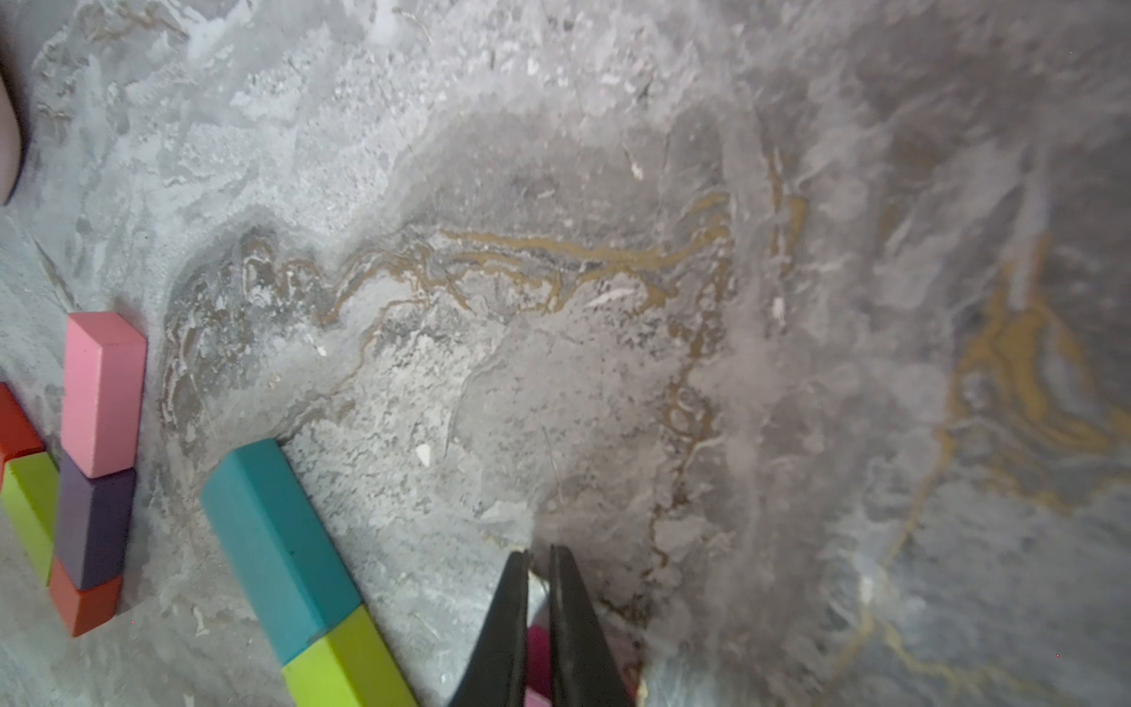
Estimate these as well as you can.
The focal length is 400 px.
The physical width of the teal block near (288, 568) comes out to 3.1 cm.
The overall length of the teal block near (288, 568) works out to 5.9 cm.
The straight-line distance between the magenta block near (103, 366) and the teal block near (288, 568) is 11.8 cm.
For the teal block near (288, 568) versus the purple block near (96, 502), closer to the camera is the teal block.
